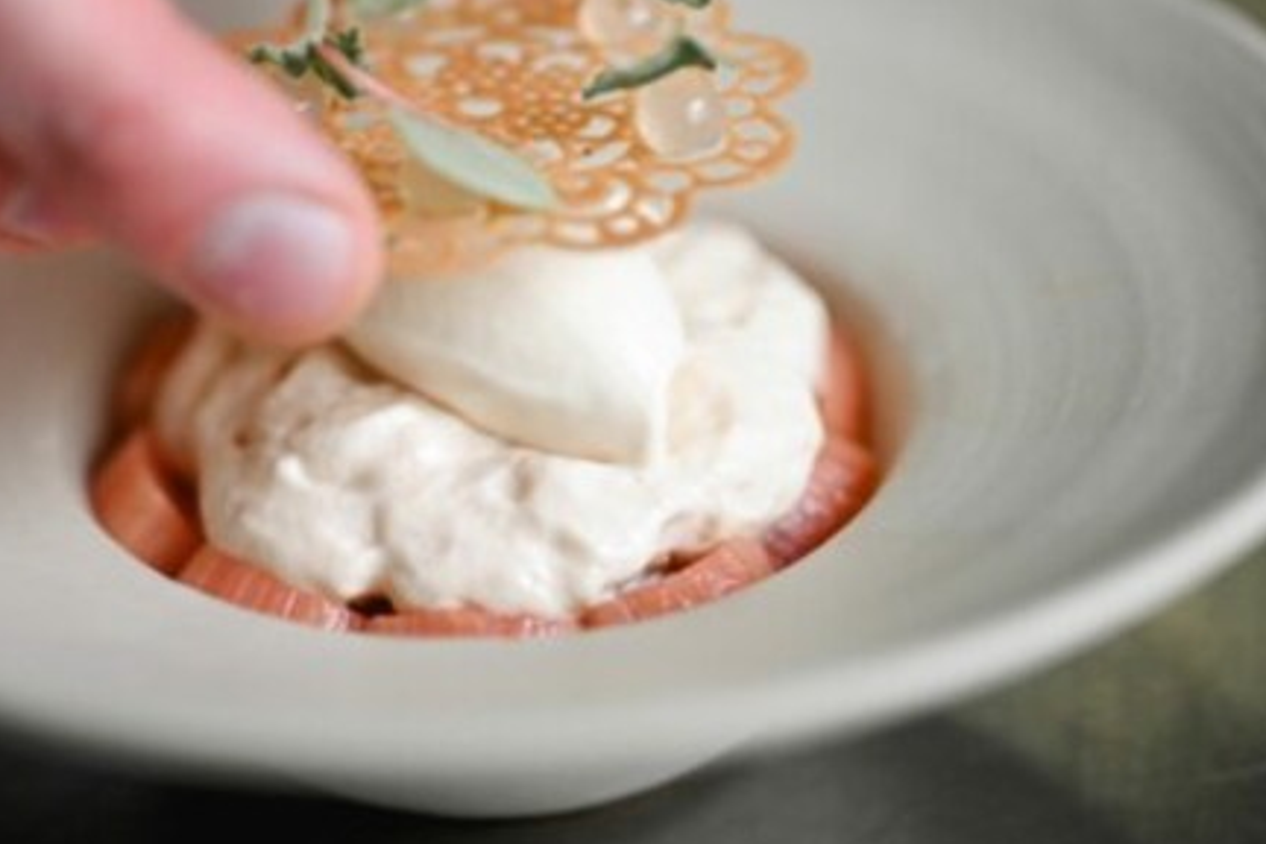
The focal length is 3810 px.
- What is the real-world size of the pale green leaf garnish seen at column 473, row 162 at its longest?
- 2.1 cm.
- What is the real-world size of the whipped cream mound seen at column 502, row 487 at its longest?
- 6.9 cm.
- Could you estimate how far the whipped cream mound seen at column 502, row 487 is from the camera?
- 41.4 cm.
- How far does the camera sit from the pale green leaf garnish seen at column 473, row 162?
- 40.9 cm.
